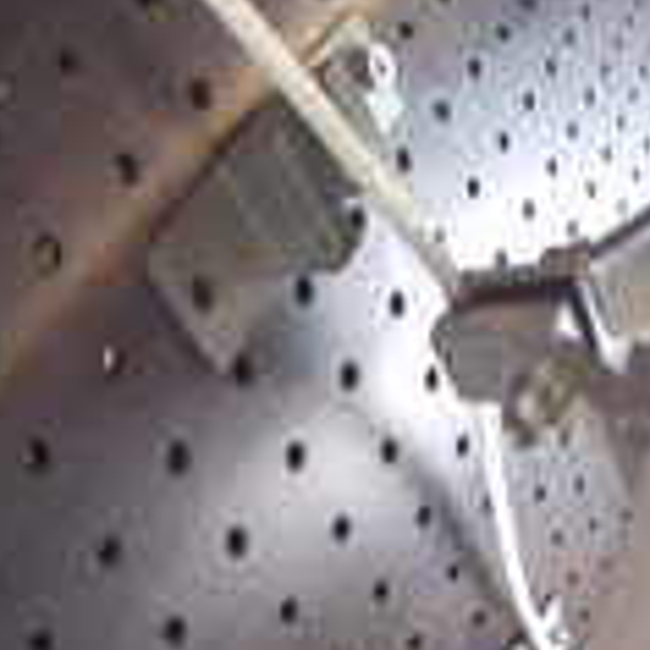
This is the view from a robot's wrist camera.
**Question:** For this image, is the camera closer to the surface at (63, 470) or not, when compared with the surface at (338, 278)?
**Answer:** yes

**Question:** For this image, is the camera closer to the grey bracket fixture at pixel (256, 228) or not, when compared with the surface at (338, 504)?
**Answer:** yes

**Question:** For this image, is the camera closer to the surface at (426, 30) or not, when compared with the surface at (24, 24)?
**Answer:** no

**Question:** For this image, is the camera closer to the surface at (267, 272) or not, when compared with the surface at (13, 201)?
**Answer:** no

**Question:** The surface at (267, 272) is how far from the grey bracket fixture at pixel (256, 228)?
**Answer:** 0.009 meters

